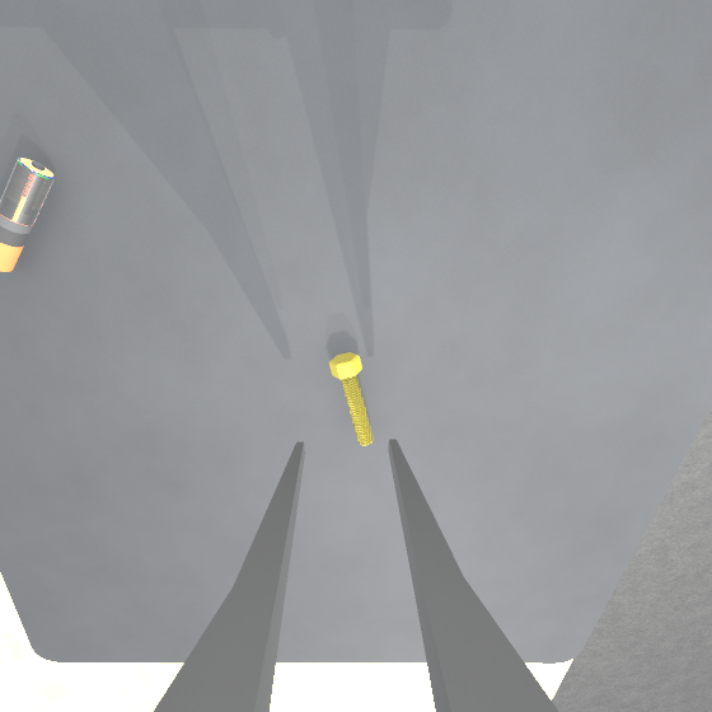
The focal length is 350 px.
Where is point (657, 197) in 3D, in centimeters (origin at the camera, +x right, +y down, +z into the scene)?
(12.6, -6.6, 14.5)

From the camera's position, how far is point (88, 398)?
168 millimetres

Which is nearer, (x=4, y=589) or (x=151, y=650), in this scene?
(x=4, y=589)

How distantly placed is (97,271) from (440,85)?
0.507 ft

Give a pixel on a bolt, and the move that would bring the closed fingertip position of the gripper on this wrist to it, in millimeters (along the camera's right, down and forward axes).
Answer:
[347, 373], offset (0, -30, 10)

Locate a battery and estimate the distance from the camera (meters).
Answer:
[20, 207], 0.128 meters

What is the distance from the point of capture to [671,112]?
13.4 cm

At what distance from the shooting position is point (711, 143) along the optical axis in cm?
13.8

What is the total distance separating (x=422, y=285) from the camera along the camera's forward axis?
154 millimetres

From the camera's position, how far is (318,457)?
0.612 feet

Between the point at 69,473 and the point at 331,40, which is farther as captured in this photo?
the point at 69,473

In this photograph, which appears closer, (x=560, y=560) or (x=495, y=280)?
(x=495, y=280)

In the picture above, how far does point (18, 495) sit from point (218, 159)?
0.673 ft

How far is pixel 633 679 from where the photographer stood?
164.2 cm

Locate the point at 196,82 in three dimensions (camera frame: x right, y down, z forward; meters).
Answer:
(-0.057, -0.097, 0.124)

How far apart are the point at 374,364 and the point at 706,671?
2.664m

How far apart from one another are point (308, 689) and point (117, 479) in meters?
0.226

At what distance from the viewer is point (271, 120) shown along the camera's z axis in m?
0.129

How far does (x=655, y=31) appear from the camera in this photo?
0.124 metres
